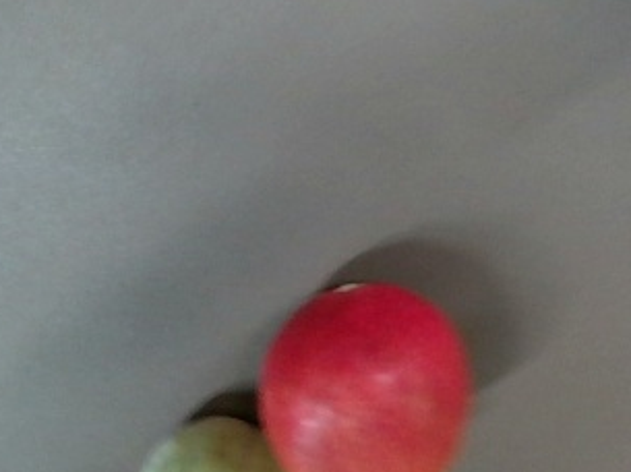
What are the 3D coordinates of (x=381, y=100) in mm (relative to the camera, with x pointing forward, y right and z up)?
(292, 25, 50)

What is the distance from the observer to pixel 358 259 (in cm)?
31.7

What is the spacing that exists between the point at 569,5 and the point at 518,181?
0.218 ft

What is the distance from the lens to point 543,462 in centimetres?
34.4

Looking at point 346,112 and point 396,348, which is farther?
point 346,112

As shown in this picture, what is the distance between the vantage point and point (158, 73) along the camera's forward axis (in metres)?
0.301

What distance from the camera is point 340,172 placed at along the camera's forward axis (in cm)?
30.5

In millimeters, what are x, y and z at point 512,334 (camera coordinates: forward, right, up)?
(321, 80, -40)

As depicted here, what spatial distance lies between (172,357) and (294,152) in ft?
0.353

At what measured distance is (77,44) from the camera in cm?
30.1

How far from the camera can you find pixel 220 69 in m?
0.297

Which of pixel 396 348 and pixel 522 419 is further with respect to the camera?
pixel 522 419

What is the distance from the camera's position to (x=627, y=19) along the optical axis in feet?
0.874

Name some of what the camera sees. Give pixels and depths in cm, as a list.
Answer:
- pomegranate (363,390): 26.9 cm

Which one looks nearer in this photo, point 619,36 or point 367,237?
point 619,36

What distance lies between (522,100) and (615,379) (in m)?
0.126

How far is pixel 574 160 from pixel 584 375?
94mm

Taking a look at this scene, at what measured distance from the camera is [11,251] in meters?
0.340
